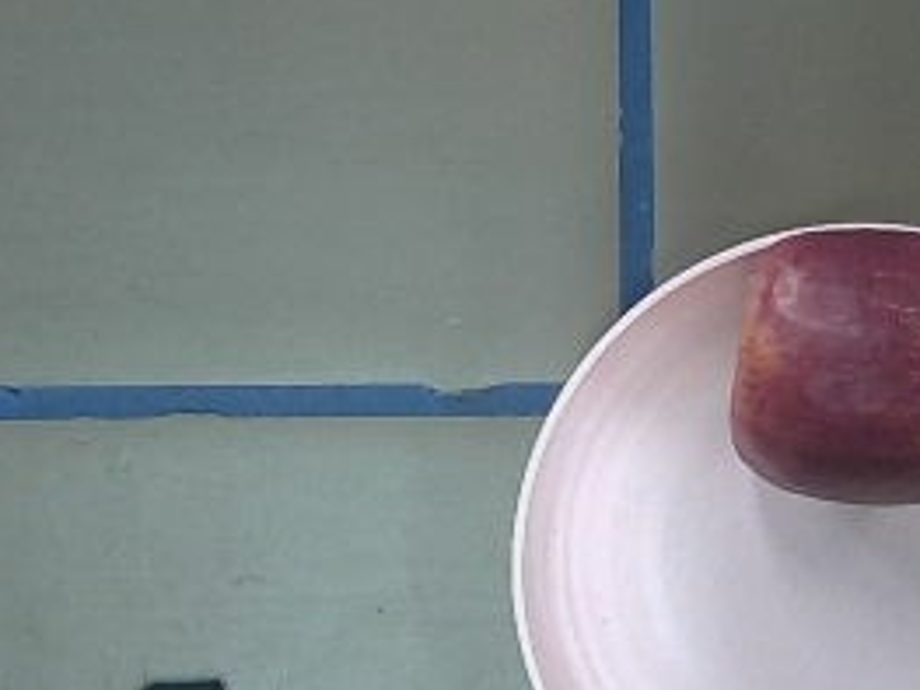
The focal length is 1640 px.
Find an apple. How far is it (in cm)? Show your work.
Position in the image: (872, 348)
Edges: (869, 229), (869, 502)
Size in the image = 502 - 229 = 273 px
True size: about 7.0 cm
Depth = focal length * true size / size in the image = 1640 * 7.0 / 273 = 42.1 cm
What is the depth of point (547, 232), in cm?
48.1
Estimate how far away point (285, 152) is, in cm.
48.1
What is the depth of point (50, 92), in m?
0.482
